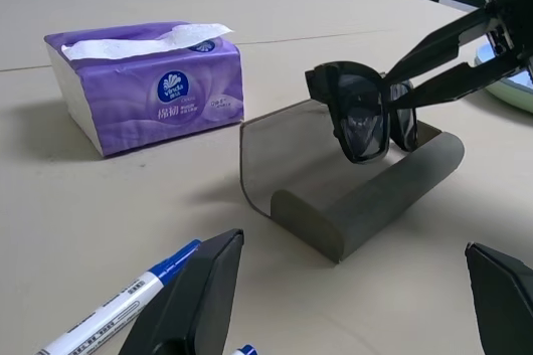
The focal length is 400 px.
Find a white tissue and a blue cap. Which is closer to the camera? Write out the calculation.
White tissue: at (190, 34), depth ~ 29.8 cm
Blue cap: at (161, 273), depth ~ 19.6 cm
Depths: 19.6 < 29.8
Closer to the camera: blue cap
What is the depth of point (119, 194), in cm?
25.8
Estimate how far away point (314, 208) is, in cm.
21.5
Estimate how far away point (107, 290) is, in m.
0.200
